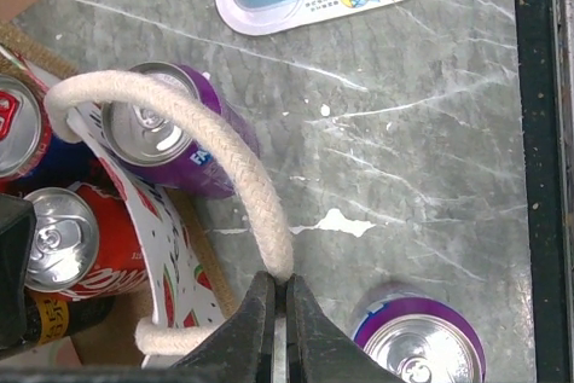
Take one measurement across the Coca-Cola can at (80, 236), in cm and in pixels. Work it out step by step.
Physical span ≈ 5.9 cm
Edge pixels: (73, 185), (89, 296)
Span in pixels = √((89 - 73)² + (296 - 185)²) = 112 px
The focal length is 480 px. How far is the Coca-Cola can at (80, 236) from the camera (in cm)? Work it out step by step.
Depth = focal length · physical span / span in pixels = 480 · 5.9 / 112 = 25.3 cm
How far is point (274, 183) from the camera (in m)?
0.343
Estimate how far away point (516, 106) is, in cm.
32.1
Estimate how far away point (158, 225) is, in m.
0.245
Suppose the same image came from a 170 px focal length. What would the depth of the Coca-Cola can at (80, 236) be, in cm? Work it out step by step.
Depth = focal length · physical span / span in pixels = 170 · 5.9 / 112 = 9.0 cm
